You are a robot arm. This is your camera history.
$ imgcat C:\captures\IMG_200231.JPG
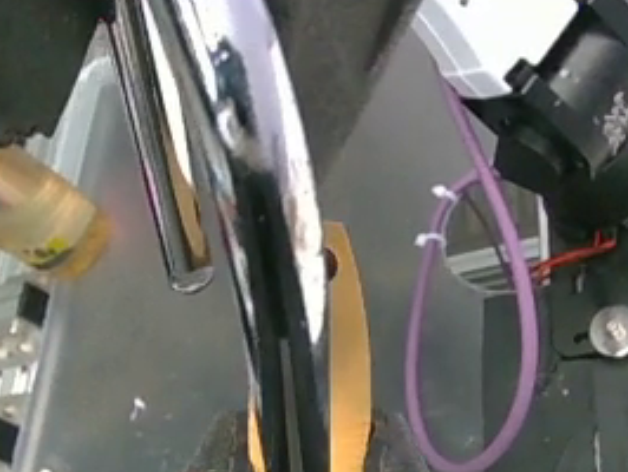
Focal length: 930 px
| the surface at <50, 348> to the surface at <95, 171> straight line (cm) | 16.9 |
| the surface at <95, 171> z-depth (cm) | 82.4 |
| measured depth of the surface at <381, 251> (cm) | 60.2 |
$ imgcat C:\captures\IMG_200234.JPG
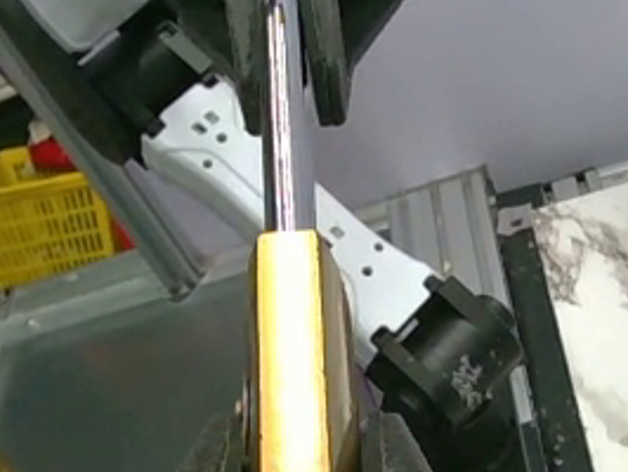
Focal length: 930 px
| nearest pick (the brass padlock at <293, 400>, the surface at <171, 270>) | brass padlock at <293, 400> |
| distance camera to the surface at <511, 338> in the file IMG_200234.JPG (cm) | 54.0 |
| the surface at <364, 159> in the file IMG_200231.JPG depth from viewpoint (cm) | 65.0 |
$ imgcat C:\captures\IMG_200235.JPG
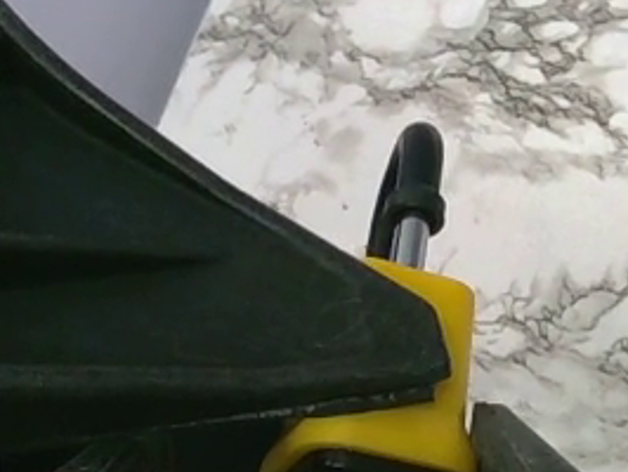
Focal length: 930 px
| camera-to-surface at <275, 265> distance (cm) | 13.5 |
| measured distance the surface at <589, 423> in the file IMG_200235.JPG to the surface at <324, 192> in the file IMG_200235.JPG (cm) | 21.1 |
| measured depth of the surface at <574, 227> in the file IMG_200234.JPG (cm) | 74.7 |
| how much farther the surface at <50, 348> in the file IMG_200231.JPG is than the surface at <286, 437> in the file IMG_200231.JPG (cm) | 64.3 |
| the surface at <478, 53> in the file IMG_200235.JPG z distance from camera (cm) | 45.3 |
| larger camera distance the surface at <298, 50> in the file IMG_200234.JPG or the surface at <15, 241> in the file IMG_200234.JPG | surface at <15, 241> in the file IMG_200234.JPG |
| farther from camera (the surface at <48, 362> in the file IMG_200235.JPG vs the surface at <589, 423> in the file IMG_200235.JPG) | surface at <589, 423> in the file IMG_200235.JPG |
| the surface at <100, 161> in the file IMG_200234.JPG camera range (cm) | 78.4 |
